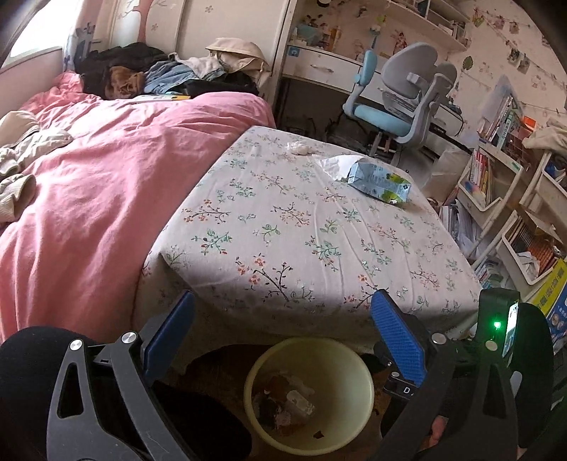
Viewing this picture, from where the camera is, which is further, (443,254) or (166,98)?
(166,98)

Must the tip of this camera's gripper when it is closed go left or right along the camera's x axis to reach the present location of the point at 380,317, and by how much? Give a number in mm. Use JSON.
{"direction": "right", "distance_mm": 52}

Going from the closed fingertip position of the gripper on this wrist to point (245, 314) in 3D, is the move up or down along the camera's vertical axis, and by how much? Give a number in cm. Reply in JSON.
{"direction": "down", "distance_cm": 5.8}

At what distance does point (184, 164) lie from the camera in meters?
0.307

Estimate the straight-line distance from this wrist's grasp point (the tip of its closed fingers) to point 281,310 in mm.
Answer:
99

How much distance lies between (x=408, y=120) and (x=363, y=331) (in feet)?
3.029

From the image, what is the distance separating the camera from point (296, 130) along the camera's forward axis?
1.398 meters

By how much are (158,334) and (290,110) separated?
1.782m

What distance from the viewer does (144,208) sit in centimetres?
22.3

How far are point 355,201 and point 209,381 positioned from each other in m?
0.470

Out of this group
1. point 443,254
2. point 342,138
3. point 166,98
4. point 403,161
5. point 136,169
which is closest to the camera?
point 136,169

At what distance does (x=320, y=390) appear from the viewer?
39.0cm

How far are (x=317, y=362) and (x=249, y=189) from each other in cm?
34.3

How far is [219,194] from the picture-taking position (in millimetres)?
289

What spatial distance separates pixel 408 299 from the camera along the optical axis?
219 mm

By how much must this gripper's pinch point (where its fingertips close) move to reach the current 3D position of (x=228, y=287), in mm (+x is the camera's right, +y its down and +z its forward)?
(-53, 21, 76)

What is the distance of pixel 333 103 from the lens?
4.759ft

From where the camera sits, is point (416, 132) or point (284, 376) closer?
point (284, 376)

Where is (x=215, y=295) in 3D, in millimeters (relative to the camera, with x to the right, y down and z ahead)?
(-69, 67, 213)

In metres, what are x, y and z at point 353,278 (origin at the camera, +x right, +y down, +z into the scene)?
(0.078, 0.052, 0.228)

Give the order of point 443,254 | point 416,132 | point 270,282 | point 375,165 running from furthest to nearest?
point 416,132 > point 375,165 > point 443,254 > point 270,282

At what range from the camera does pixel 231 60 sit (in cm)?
82.3

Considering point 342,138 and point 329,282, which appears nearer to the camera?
point 329,282

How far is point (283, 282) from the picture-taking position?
0.684 feet

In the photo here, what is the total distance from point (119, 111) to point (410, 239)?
2.454ft

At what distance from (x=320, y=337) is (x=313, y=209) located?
0.206 metres

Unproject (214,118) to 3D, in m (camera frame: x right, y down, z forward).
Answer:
(-0.158, -0.262, 0.446)
